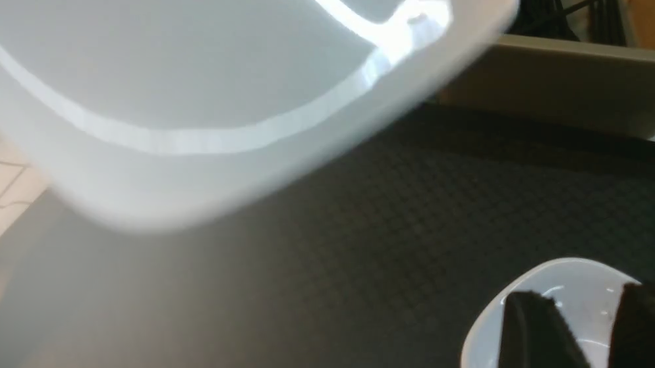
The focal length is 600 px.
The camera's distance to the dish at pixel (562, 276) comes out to 34.9 cm.
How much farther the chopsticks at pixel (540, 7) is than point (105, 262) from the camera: 21.7 cm.
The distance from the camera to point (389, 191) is 42.7 cm.
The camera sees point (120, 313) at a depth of 36.7 cm.
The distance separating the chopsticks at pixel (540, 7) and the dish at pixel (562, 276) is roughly 36.5 cm.
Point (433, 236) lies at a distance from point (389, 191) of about 5.0 cm.
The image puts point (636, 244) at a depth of 38.3 cm.
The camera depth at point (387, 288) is 36.9 cm.
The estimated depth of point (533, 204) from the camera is 41.3 cm.
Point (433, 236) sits 39.6 cm from the camera.
